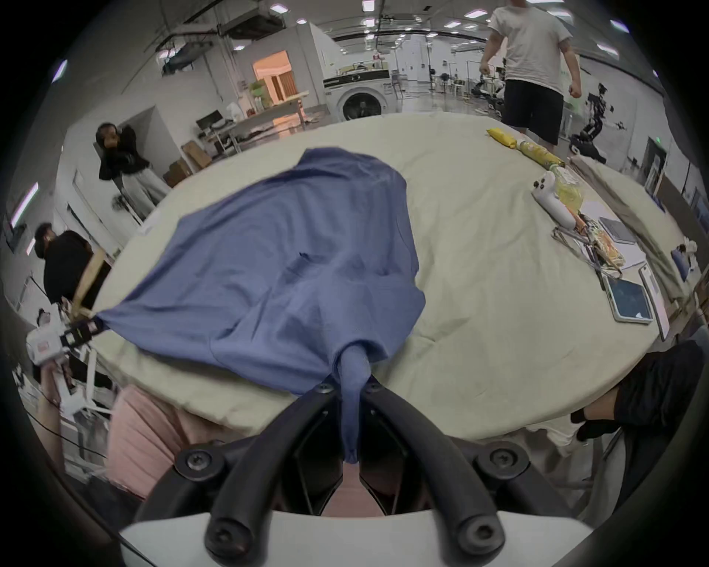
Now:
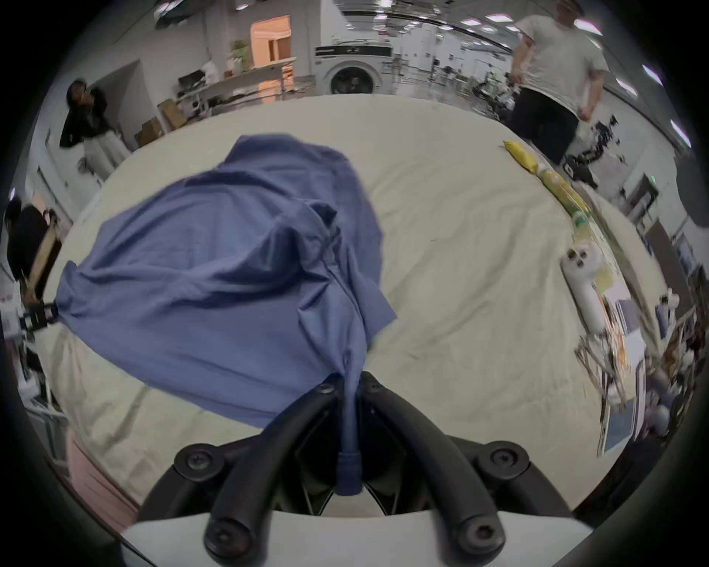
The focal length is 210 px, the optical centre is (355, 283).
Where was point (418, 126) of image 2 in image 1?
[421, 133]
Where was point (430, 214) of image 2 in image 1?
[433, 178]
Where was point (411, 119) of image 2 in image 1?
[416, 129]
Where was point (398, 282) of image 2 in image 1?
[418, 207]
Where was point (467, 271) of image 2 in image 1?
[458, 200]
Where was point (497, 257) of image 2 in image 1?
[478, 193]
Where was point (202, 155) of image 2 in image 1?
[266, 169]
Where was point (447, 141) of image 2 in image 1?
[443, 140]
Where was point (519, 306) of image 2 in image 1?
[496, 213]
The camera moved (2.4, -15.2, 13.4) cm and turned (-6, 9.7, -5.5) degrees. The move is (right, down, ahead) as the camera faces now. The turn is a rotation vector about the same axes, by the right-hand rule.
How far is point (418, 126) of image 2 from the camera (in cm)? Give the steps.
In image 1: (421, 133)
Lens distortion: too large to triangulate
Estimated depth ≈ 38.5 cm
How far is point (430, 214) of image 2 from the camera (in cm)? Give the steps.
In image 1: (433, 178)
Lens distortion: too large to triangulate
Estimated depth ≈ 23.2 cm
